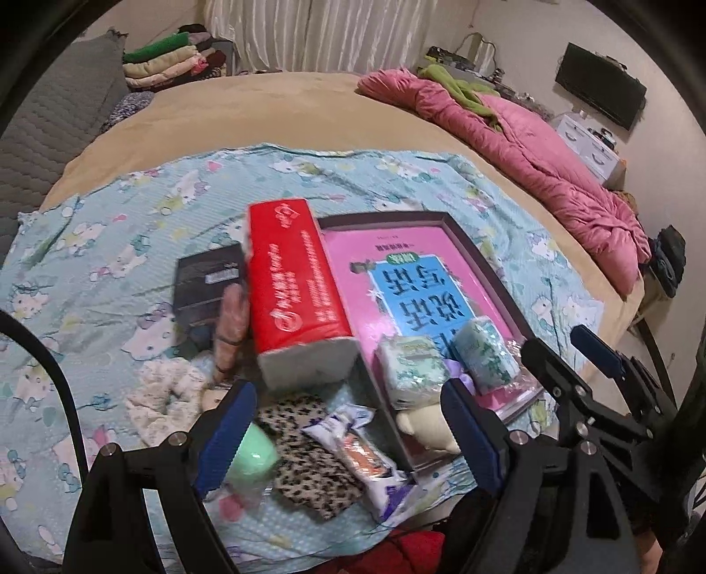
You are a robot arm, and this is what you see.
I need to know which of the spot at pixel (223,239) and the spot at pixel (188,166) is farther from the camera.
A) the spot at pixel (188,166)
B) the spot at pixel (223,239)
A) the spot at pixel (188,166)
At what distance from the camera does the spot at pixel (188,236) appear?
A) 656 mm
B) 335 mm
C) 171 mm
B) 335 mm
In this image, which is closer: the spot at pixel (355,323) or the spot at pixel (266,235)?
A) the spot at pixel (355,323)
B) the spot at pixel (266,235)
B) the spot at pixel (266,235)
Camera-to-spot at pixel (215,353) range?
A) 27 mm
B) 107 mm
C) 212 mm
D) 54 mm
C) 212 mm
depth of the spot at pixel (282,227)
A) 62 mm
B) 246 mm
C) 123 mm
B) 246 mm
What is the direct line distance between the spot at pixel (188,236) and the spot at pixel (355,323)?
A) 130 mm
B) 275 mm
B) 275 mm
